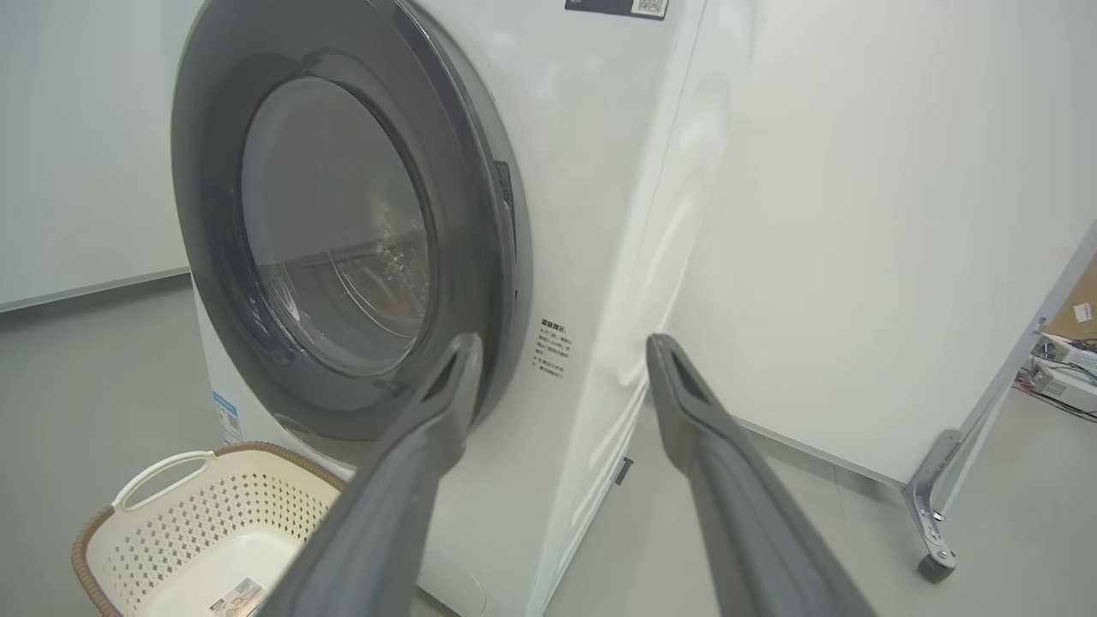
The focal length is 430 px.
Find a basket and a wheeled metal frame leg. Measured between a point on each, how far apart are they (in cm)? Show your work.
Basket: pixel (181, 554), depth: about 49.0 cm
Wheeled metal frame leg: pixel (938, 562), depth: about 66.8 cm
Offset across the image: about 109.6 cm
Depth offset = 66.8 - 49.0 = 17.8 cm
Distance = sqrt(offset across the image^2 + depth offset^2) = sqrt(109.6^2 + 17.8^2) = 111.0 cm
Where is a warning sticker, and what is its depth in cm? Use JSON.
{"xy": [554, 344], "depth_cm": 31.5}
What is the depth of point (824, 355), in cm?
79.6
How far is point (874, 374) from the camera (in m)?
0.77
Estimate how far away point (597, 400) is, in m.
0.37
